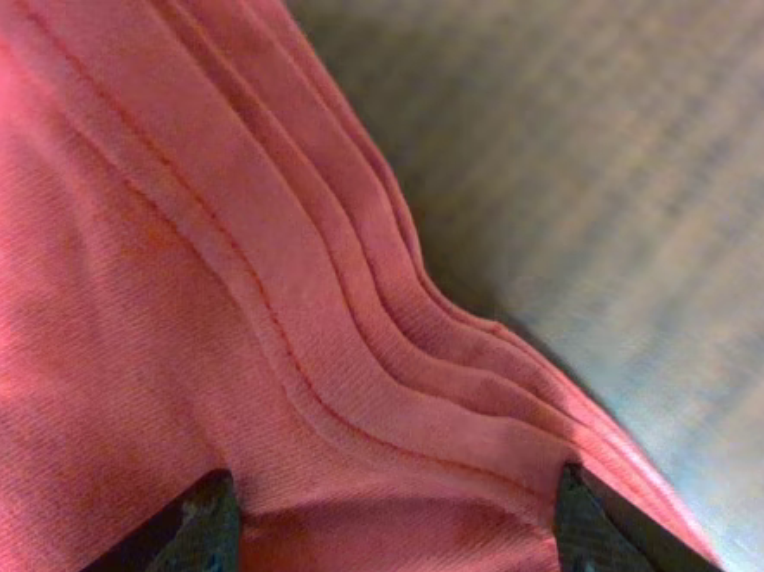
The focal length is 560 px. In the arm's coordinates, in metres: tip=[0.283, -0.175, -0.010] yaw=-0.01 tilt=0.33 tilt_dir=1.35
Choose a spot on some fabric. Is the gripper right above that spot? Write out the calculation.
Fabric: at (149, 311)
Spot straight below the gripper: (391, 511)
Error right in the image ≈ -0.039 m
Error up in the image ≈ 0.035 m
Image right, in the arm's axes = (cos(yaw), sin(yaw)) = (cos(-0.01), sin(-0.01)) = (1.000, -0.010)
Image up, in the arm's axes = (-sin(yaw), cos(yaw)) = (0.010, 1.000)
Move = error right * image right + error up * image up = -0.039 * (1.000, -0.010) + 0.035 * (0.010, 1.000) = (-0.039, 0.035) m
Goal = tip + move = (0.283, -0.175) + (-0.039, 0.035) = (0.244, -0.140) m
Length of the move = sqrt((-0.039)^2 + 0.035^2) = 0.052 m
Lined up (within 0.02 m)? 0.052 >= 0.02, so no
